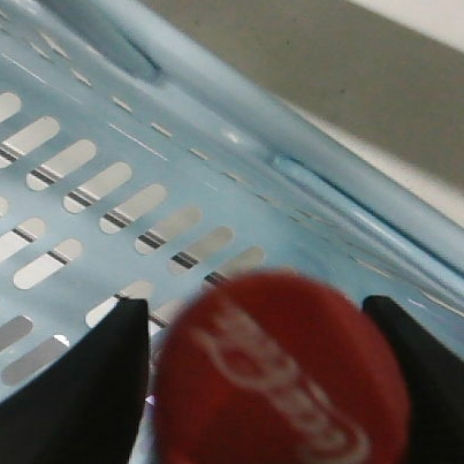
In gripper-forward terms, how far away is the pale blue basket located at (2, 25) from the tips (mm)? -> 148 millimetres.
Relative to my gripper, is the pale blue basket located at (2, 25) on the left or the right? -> Left.
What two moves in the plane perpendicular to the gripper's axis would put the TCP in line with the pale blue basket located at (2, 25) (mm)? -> Left 103 millimetres, up 51 millimetres.
